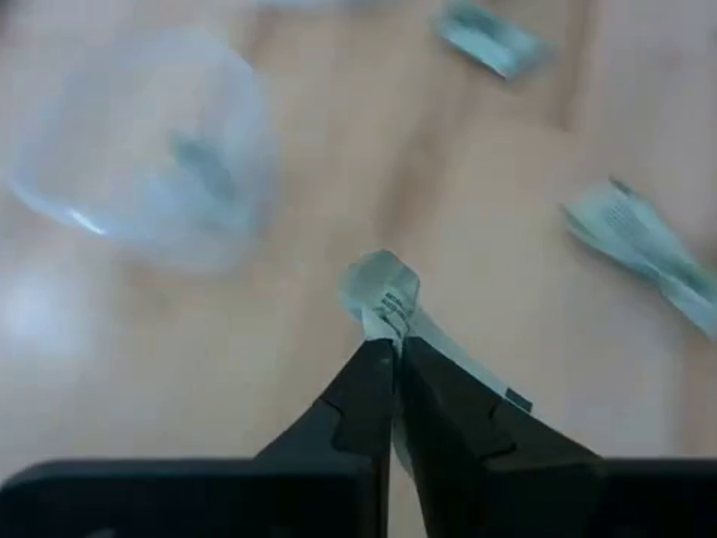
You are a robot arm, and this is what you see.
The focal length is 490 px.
Would you say pixel 669,229 sits under 3.1 inches away from the camera? True or false? -> False
How far away does pixel 253,56 sit from the point where this was shot (inches)? -> 10.3
Order pixel 215,298 and pixel 277,139 by distance to the camera: which is closest? -> pixel 215,298
Please report the distance between the lens and pixel 381,417. Measure in inches. -> 2.7
